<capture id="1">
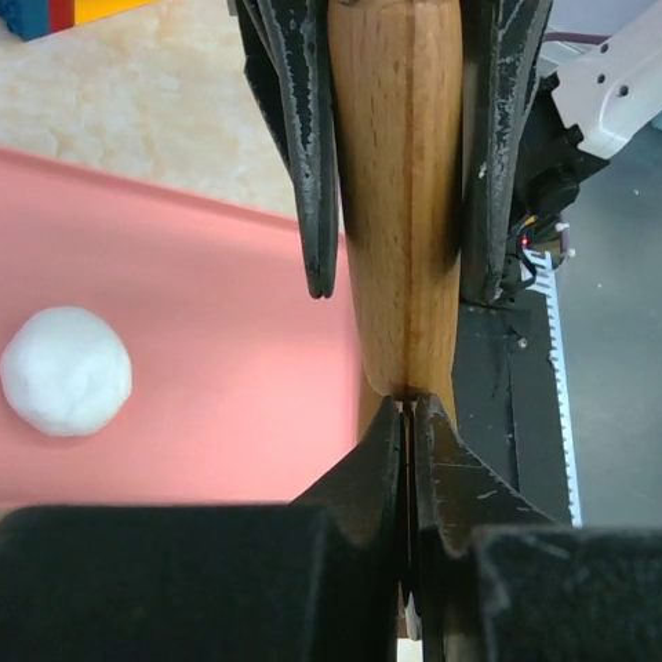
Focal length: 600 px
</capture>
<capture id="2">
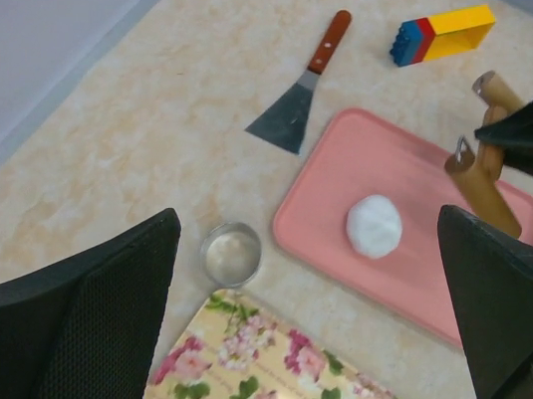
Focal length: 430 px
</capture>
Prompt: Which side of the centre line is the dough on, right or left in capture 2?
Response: right

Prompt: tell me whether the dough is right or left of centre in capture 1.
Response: left

